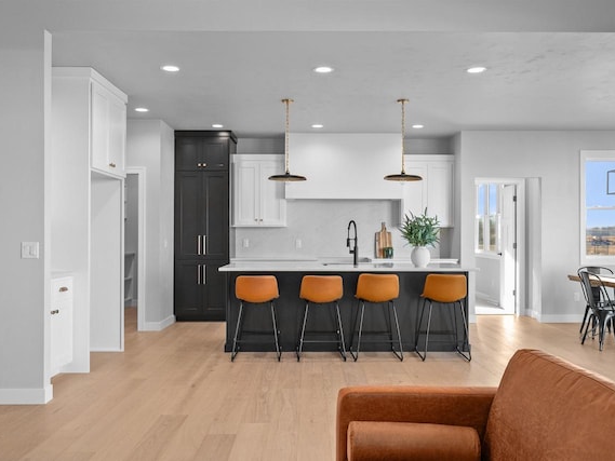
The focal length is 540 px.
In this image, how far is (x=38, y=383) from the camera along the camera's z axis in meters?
3.95

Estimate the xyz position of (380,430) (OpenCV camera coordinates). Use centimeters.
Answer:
(27, 72, 195)

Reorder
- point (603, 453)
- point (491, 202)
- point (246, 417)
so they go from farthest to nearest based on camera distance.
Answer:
point (491, 202)
point (246, 417)
point (603, 453)

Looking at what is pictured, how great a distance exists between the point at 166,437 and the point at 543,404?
238cm

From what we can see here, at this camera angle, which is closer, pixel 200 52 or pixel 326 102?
pixel 200 52

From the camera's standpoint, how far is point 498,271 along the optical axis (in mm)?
9138

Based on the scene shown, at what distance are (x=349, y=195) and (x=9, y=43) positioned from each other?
499 centimetres

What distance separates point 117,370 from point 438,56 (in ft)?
13.1

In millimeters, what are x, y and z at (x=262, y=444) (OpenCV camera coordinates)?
(-266, 1254, 3164)

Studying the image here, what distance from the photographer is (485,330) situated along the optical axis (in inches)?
276

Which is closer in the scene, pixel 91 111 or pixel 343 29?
pixel 343 29

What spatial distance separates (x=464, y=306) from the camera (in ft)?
18.7

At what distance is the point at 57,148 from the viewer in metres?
4.91

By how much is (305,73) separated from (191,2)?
1423mm

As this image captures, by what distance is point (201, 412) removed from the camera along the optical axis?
376cm

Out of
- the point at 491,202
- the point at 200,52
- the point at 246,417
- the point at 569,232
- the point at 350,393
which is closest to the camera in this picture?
the point at 350,393

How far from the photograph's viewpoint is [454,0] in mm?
3873

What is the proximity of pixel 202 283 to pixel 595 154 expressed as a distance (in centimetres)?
595

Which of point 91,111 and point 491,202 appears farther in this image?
point 491,202

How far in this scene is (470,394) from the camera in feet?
6.82

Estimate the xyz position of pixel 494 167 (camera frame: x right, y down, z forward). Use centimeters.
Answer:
(272, -91, 781)

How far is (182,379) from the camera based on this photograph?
4.66 meters

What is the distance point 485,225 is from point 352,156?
3.28 meters
